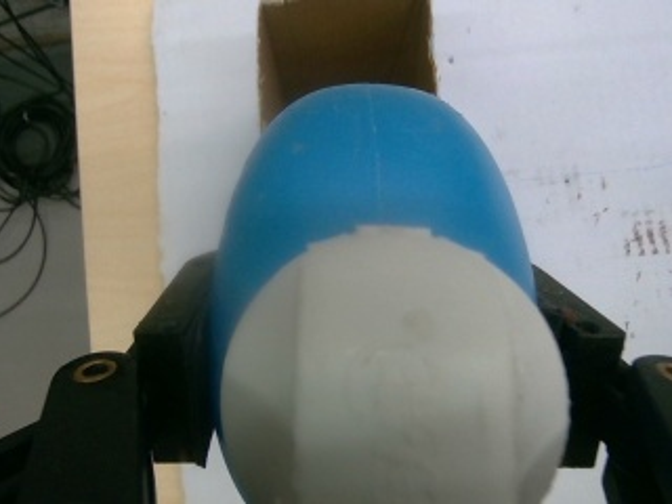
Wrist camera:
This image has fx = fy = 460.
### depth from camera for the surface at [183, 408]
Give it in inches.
2.8 inches

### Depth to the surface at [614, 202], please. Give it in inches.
16.4 inches

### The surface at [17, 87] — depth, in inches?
41.9 inches

